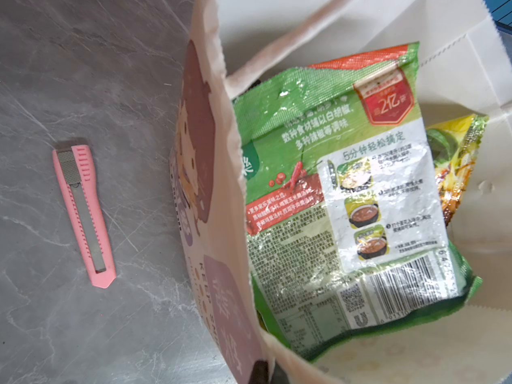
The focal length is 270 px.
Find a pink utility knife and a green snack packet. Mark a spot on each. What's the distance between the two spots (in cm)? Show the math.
Pink utility knife: at (74, 165), depth ≈ 28.4 cm
Green snack packet: at (358, 267), depth ≈ 15.0 cm
Offset in the image plane ≈ 26.2 cm
Depth offset = 28.4 − 15.0 = 13.4 cm
Total distance = √(offset in the image plane² + depth offset²) = √(26.2² + 13.4²) = 29.4 cm
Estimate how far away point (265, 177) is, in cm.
14.2
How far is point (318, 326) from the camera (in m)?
0.16
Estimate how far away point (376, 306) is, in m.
0.15
